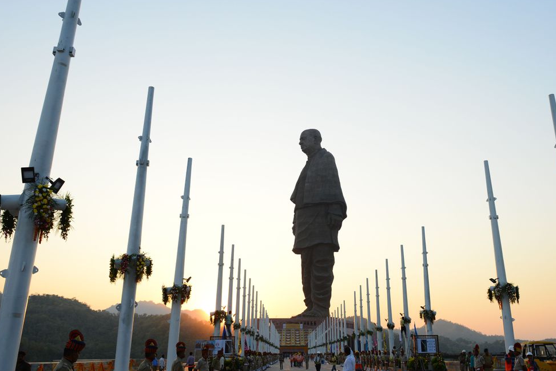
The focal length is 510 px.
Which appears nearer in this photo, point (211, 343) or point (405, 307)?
point (211, 343)

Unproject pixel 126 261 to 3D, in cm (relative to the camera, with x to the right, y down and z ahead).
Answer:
(-491, 247, 1695)

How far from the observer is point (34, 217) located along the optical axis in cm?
1024

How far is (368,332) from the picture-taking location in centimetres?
5591

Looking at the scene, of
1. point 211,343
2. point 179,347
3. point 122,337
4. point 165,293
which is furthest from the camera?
point 211,343

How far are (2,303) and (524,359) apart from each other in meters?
20.4

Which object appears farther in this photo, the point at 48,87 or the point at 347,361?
the point at 347,361

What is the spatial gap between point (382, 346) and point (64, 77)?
4424 centimetres

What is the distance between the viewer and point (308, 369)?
56.1 metres

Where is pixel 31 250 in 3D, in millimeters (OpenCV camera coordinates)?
(-4803, 1257, 10282)

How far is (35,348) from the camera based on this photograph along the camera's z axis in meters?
73.2

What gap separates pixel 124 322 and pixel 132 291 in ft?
3.40

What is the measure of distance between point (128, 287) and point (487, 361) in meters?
14.4

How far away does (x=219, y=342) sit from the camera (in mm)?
30970

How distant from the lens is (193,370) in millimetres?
21178

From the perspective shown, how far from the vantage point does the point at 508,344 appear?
2338 cm

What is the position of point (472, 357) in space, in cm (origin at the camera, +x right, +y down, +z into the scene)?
(1114, 982, 2894)

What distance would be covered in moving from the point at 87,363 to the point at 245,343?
21341 millimetres

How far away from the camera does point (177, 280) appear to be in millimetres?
23582

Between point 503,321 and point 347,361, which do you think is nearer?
point 347,361

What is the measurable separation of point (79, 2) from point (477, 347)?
2022 cm

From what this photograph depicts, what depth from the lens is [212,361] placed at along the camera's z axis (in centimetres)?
2040

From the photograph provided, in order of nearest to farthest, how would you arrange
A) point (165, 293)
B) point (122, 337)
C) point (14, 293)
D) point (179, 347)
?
point (14, 293), point (179, 347), point (122, 337), point (165, 293)
